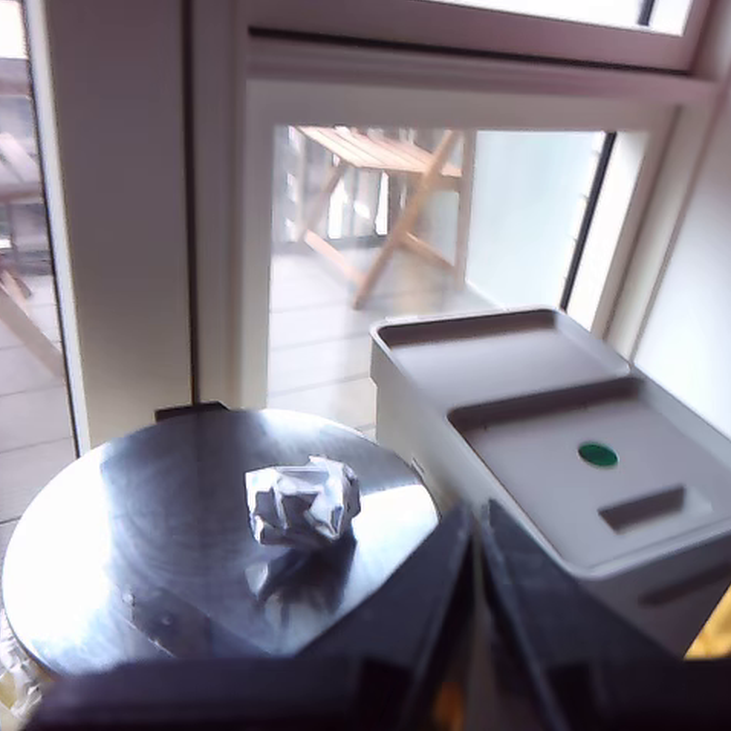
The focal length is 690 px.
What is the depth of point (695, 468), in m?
0.592
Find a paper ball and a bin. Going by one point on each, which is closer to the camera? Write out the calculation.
Paper ball: at (303, 503), depth: about 44.6 cm
Bin: at (565, 517), depth: about 51.7 cm
Compare the depths: 44.6 < 51.7
Closer: paper ball
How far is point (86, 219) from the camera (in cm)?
58.5
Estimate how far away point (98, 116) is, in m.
0.554
